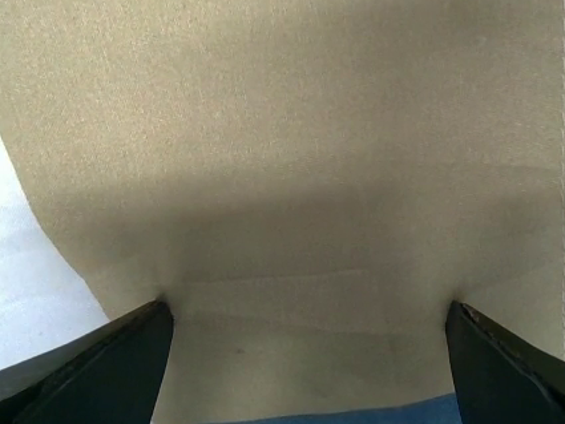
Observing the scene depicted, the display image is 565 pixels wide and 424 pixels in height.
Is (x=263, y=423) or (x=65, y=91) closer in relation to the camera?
(x=65, y=91)

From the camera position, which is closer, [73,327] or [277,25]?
[277,25]

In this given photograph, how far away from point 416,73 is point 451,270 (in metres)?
0.052

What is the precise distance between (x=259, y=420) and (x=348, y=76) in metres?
0.105

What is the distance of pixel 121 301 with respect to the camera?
0.483ft

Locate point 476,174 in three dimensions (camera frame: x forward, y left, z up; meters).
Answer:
(0.127, -0.048, 0.009)

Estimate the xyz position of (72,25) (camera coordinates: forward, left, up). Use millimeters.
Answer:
(124, 47, 41)

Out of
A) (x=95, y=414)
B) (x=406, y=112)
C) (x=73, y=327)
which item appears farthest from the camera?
(x=73, y=327)

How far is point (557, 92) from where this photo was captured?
11.9 centimetres

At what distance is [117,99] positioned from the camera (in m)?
0.129

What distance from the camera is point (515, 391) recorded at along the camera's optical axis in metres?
0.092

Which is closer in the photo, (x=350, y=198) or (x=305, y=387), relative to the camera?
(x=350, y=198)

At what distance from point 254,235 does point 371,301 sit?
1.44 inches

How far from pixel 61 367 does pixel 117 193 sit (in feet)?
0.174

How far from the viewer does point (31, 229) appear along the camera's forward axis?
0.143 meters

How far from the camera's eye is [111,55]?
12.6cm

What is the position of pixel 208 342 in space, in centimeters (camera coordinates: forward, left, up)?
(15.0, 2.1, -3.8)

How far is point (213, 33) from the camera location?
0.400 ft

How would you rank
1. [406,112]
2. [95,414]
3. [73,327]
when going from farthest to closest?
1. [73,327]
2. [406,112]
3. [95,414]

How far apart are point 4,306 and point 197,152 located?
0.074 m

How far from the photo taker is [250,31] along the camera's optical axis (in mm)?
121

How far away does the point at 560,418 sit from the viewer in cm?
7.3

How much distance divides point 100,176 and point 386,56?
2.98 inches
